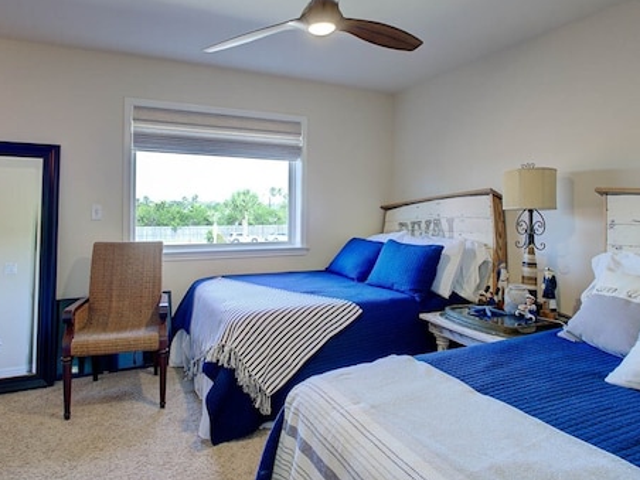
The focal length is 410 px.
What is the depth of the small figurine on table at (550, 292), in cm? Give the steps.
Edges: (549, 268), (549, 314)
True span ~ 29.0 cm
Apparent span = 314 - 268 = 46 px
Depth = focal length * true span / apparent span = 410 * 29.0 / 46 = 258.5 cm
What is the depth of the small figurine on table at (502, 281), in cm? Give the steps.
Edges: (503, 262), (500, 305)
True span ~ 29.0 cm
Apparent span = sqrt((503 - 500)**2 + (305 - 262)**2) = 43 px
Depth = focal length * true span / apparent span = 410 * 29.0 / 43 = 276.5 cm
